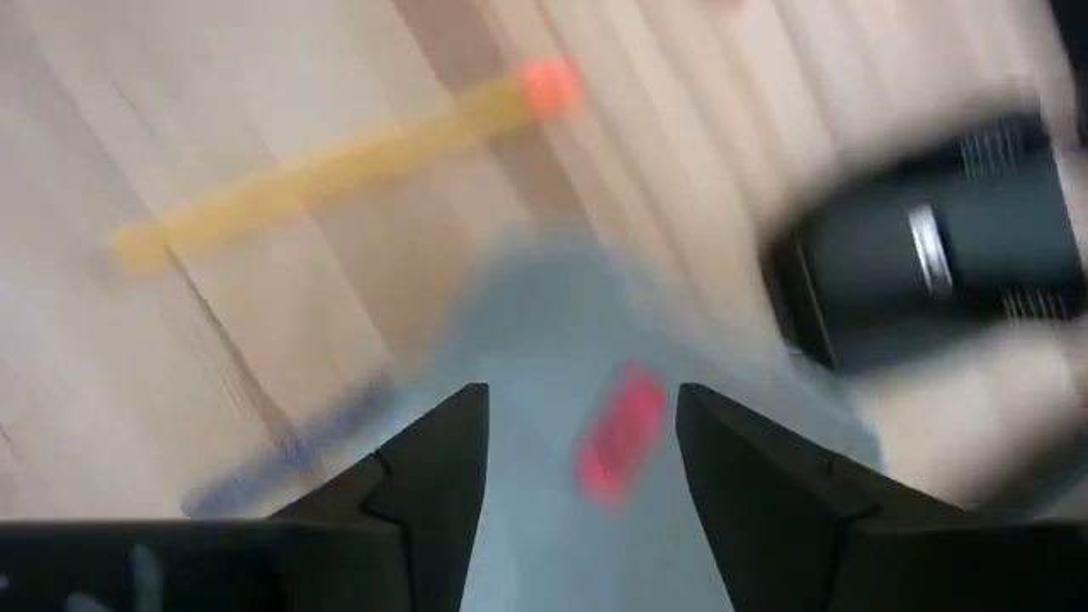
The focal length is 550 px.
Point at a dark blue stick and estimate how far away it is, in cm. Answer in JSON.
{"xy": [291, 451], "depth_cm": 20.5}
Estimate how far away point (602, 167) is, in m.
0.22
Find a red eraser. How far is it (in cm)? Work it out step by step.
Location: (619, 430)
Edges: (587, 496), (657, 377)
Size in the image = sqrt((657 - 587)^2 + (496 - 377)^2) = 138 px
Real size: about 5.7 cm
Depth = focal length * real size / size in the image = 550 * 5.7 / 138 = 22.7 cm
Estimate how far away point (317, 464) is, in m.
0.21
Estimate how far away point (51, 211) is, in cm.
18.6
